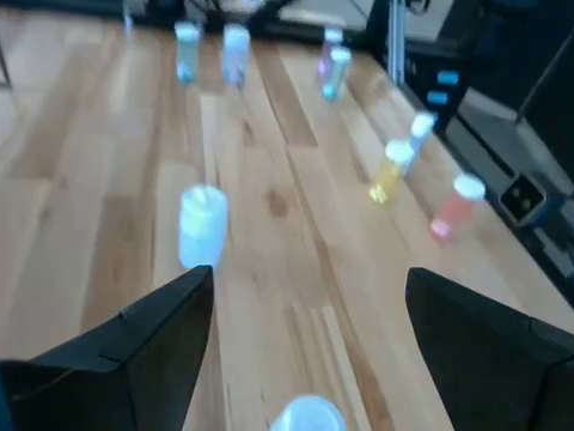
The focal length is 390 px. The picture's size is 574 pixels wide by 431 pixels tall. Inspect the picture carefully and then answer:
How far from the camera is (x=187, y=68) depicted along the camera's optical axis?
500 millimetres

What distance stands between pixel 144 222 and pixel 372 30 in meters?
0.574

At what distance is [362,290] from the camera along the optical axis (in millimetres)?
316

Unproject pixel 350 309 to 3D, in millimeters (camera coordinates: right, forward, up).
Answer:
(50, 301, -73)

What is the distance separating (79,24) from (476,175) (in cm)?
59.4

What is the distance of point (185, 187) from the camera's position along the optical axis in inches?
14.16

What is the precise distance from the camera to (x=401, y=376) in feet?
0.882

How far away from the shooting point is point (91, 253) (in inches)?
11.31

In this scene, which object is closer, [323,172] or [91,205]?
[91,205]

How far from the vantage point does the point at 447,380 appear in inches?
3.44

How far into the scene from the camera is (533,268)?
38.0cm

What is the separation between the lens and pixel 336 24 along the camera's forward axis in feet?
2.348

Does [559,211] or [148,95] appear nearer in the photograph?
[559,211]

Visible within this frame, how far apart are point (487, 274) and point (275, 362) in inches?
8.79

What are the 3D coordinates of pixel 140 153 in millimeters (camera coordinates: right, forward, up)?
(-145, 382, 61)

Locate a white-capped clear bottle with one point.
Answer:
(201, 224)

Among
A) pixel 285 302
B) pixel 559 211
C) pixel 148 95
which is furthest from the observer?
pixel 148 95
